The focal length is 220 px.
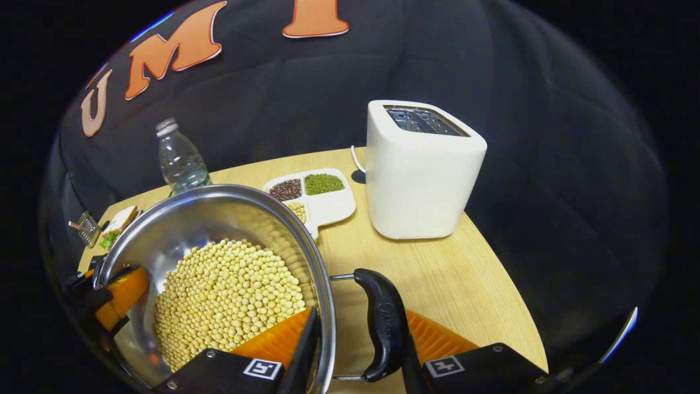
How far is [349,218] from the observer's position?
0.322 m

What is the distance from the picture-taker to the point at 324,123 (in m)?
0.546

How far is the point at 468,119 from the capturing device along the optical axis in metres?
0.561

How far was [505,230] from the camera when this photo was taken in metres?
0.613

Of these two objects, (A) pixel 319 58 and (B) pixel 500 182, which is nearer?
(A) pixel 319 58

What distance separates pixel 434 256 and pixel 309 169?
333mm

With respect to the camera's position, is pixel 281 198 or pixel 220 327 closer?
pixel 220 327

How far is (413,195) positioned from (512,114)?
57.0cm

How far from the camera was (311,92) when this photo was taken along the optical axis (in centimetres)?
48.2

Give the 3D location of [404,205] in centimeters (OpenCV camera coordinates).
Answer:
(6.2, 1.0, 23.5)

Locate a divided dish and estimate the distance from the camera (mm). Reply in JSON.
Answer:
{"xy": [322, 199], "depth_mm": 341}

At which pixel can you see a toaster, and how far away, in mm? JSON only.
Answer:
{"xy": [421, 169], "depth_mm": 205}

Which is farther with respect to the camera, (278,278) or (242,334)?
(278,278)

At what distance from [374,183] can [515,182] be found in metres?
0.572

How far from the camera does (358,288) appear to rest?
0.219 m

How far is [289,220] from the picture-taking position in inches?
5.79

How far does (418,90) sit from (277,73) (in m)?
0.379

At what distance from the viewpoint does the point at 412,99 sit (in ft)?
1.738

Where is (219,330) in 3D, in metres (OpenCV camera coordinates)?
(-0.117, 0.129, 0.124)
